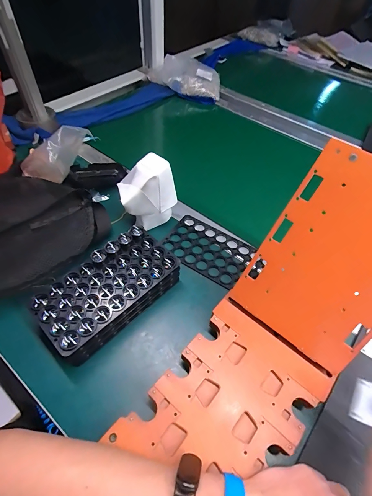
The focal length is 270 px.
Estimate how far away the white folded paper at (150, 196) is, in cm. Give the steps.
Endpoints: (131, 169), (170, 217)
True size ≈ 11.0 cm
Size in pixels = sqrt((170 - 131)^2 + (217 - 169)^2) = 62 px
Distance = focal length * true size / size in pixels = 270 * 11.0 / 62 = 47.9 cm
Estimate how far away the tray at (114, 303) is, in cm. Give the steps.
Endpoints: (44, 343), (160, 245)
True size ≈ 22.2 cm
Size in pixels = sqrt((160 - 44)^2 + (343 - 245)^2) = 152 px
Distance = focal length * true size / size in pixels = 270 * 22.2 / 152 = 39.4 cm
